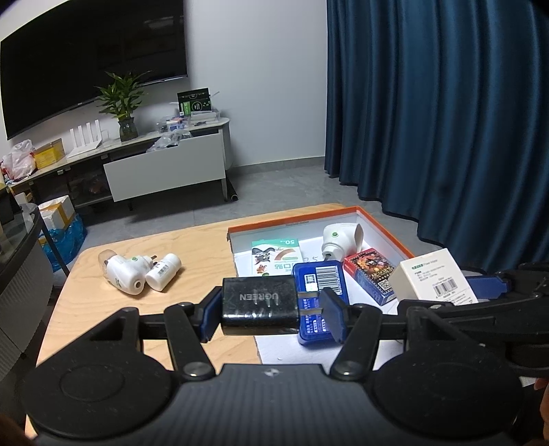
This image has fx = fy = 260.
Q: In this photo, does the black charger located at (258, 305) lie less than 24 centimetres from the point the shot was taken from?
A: yes
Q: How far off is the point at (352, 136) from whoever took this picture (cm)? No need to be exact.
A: roughly 138 centimetres
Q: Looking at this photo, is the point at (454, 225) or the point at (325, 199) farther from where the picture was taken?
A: the point at (325, 199)
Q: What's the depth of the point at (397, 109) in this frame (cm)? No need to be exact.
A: roughly 101 centimetres
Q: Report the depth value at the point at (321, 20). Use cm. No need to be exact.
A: roughly 120 centimetres
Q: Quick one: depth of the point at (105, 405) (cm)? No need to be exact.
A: roughly 4 centimetres
